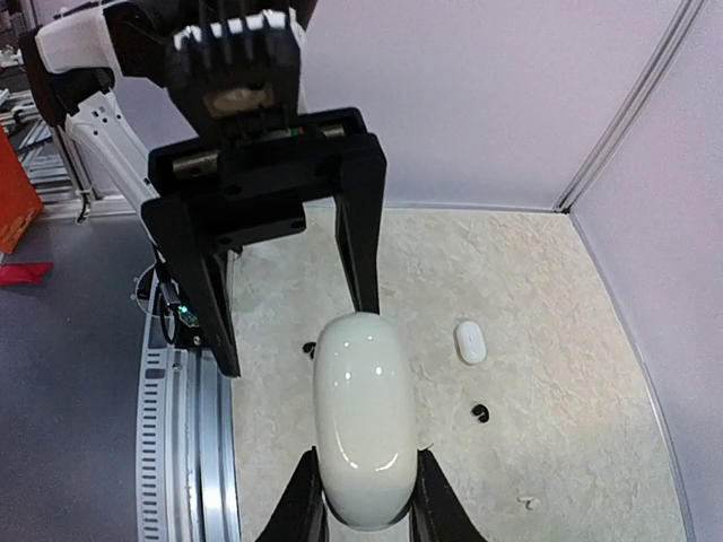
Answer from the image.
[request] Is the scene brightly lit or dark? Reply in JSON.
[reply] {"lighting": "brightly lit"}
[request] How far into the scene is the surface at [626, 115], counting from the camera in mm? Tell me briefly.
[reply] It's roughly 608 millimeters from the lens.
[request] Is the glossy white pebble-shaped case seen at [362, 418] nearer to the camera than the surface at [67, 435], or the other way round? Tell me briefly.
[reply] The nearer one is the glossy white pebble-shaped case seen at [362, 418].
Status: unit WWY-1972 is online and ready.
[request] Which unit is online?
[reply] The unit online is WWY-1972.
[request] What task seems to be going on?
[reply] Robot grippers seem to be handling a glossy white rounded object above a table.
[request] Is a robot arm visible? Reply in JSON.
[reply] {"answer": "yes"}
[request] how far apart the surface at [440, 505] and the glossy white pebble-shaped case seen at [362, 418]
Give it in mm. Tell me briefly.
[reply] Estimated: 24 millimeters.
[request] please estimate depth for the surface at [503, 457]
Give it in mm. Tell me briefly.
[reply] 465 millimeters.
